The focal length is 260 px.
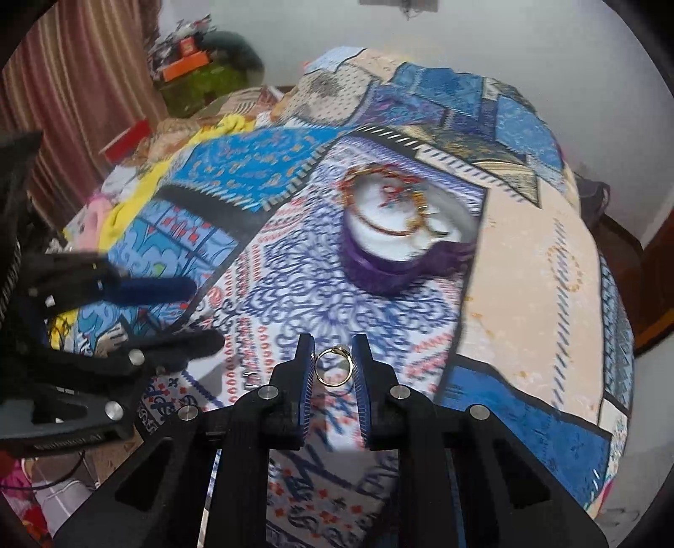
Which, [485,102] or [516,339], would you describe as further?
[485,102]

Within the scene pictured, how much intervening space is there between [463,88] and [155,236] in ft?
2.598

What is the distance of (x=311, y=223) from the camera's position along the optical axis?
195 mm

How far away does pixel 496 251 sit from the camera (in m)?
0.189

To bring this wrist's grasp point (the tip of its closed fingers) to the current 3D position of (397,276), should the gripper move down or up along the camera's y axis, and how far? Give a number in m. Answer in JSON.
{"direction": "up", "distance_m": 0.038}

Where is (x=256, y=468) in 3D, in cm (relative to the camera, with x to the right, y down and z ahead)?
(-1.7, 4.6, 4.9)

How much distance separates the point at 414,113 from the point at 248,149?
37.1cm

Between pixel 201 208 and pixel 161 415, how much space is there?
18.0 cm

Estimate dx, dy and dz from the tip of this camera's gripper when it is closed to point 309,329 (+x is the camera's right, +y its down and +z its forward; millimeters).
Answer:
(-12, -7, 20)

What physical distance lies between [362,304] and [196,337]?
0.097m

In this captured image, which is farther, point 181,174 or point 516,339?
point 181,174

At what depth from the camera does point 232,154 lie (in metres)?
0.287

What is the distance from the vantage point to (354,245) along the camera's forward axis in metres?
0.148

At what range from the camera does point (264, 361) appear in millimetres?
140

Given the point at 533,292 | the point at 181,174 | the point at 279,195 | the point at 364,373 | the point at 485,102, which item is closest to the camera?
the point at 364,373

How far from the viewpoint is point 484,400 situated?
110 mm

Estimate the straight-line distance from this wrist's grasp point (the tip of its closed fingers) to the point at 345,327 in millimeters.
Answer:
23

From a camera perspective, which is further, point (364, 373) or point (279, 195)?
point (279, 195)

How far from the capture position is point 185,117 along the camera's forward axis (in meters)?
1.320

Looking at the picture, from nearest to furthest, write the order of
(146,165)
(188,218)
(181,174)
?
(188,218)
(181,174)
(146,165)

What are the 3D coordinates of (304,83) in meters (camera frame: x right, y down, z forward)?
(-0.062, -0.521, 0.551)

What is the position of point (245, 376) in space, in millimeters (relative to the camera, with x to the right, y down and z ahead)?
(-47, 55, 135)

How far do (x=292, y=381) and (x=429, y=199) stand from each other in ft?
0.537

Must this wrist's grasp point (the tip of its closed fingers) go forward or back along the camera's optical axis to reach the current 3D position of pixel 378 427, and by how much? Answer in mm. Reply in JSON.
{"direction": "back", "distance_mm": 62}

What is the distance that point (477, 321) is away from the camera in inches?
6.07

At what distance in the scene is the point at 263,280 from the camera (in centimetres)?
17.3
